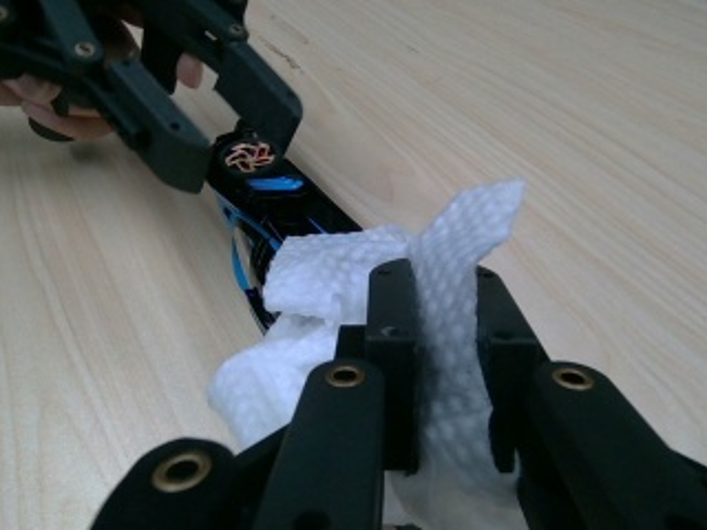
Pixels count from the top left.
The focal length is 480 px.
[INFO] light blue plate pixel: not in view
[INFO] sensor-to-crumpled white embossed wipe at (356,290) distance: 99 millimeters
